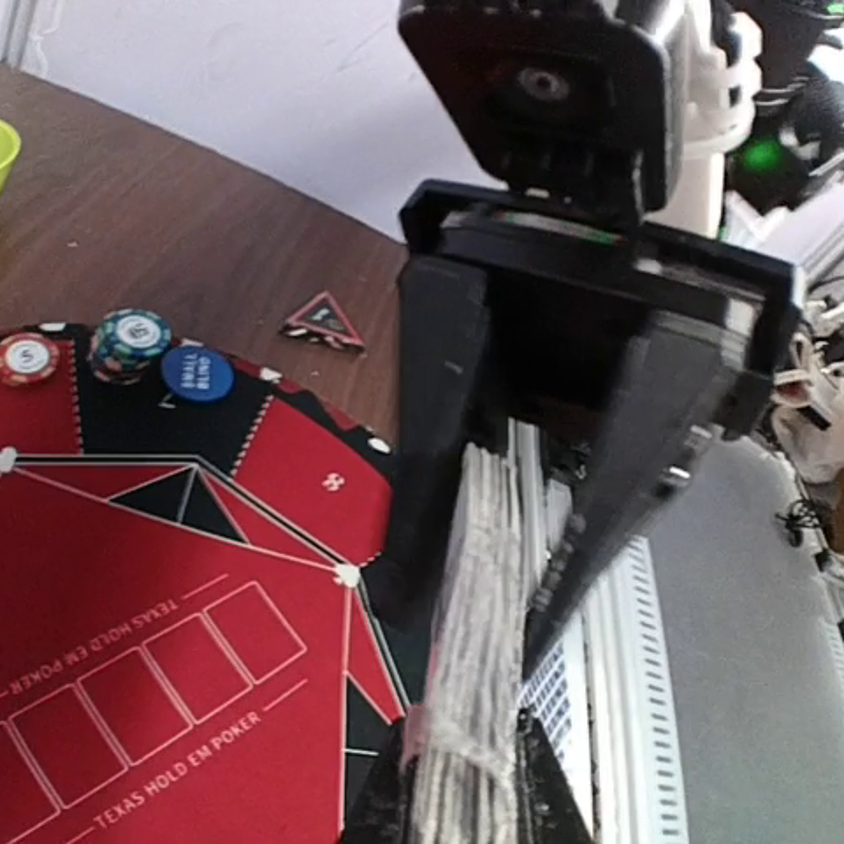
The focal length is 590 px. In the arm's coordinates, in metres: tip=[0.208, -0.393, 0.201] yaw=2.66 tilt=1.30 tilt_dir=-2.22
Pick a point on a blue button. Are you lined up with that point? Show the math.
Blue button: pixel (196, 373)
Going straight down, the gripper lands at: (246, 837)
Gap right in the picture ≈ -0.098 m
Gap up in the picture ≈ 0.251 m
Picture right, in the arm's axes = (cos(yaw), sin(yaw)) = (cos(2.66), sin(2.66)) = (-0.886, 0.463)
Picture up, in the arm's axes = (-sin(yaw), cos(yaw)) = (-0.463, -0.886)
Move = gap right * picture right + gap up * picture up = -0.098 * (-0.886, 0.463) + 0.251 * (-0.463, -0.886) = (-0.029, -0.268) m
Goal = tip + move = (0.208, -0.393) + (-0.029, -0.268) = (0.179, -0.661) m
Length of the move = sqrt((-0.029)^2 + (-0.268)^2) = 0.270 m
Lined up (within 0.02 m)? 0.270 >= 0.02, so no
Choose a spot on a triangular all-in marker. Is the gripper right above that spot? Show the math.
Triangular all-in marker: pixel (317, 320)
Going straight down, the gripper lands at: (246, 837)
Gap right in the picture ≈ -0.036 m (as if seen from straight overhead; perspective puts the point's pixel right of the landing spot)
Gap up in the picture ≈ 0.356 m
Picture right, in the arm's axes = (cos(yaw), sin(yaw)) = (cos(2.66), sin(2.66)) = (-0.886, 0.463)
Picture up, in the arm's axes = (-sin(yaw), cos(yaw)) = (-0.463, -0.886)
Move = gap right * picture right + gap up * picture up = -0.036 * (-0.886, 0.463) + 0.356 * (-0.463, -0.886) = (-0.133, -0.332) m
Goal = tip + move = (0.208, -0.393) + (-0.133, -0.332) = (0.075, -0.725) m
Length of the move = sqrt((-0.133)^2 + (-0.332)^2) = 0.358 m
Lined up (within 0.02 m)? 0.358 >= 0.02, so no
